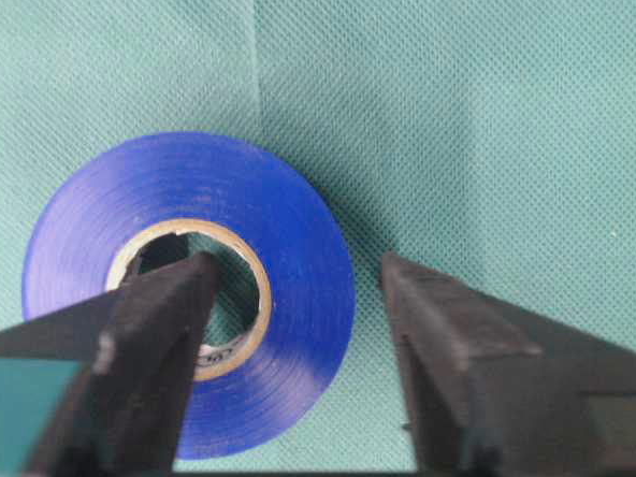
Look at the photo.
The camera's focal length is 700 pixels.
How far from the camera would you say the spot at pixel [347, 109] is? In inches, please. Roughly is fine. 7 inches
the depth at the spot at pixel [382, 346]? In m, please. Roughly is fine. 0.18 meters
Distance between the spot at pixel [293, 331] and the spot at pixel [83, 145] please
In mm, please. 68 millimeters
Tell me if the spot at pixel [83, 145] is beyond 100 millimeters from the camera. Yes
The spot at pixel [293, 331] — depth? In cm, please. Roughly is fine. 16 centimeters
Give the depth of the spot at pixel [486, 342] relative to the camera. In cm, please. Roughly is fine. 10 centimeters
